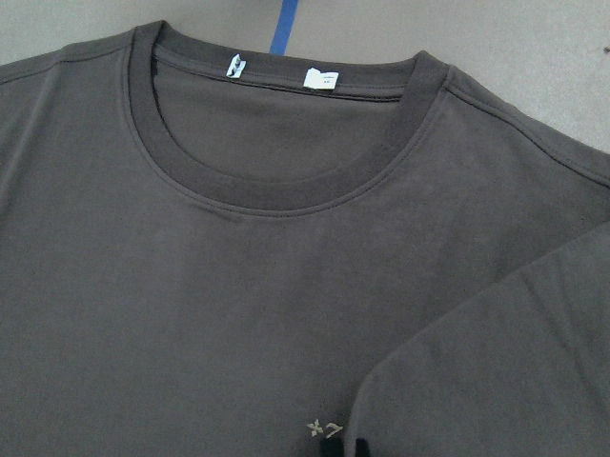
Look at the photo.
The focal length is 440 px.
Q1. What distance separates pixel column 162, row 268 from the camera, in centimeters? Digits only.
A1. 24.9

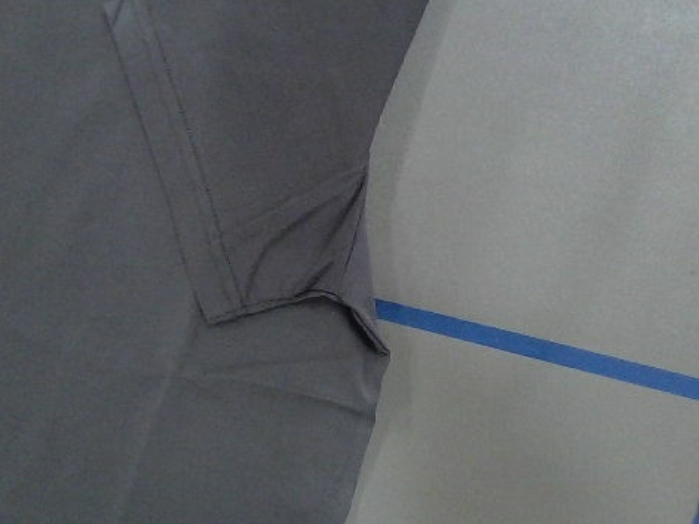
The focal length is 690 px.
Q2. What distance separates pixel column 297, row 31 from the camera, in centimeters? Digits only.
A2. 34.1

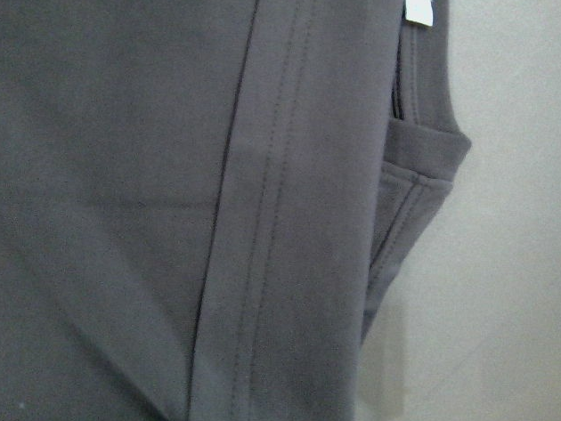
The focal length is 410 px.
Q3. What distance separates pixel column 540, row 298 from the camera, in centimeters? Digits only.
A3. 17.2

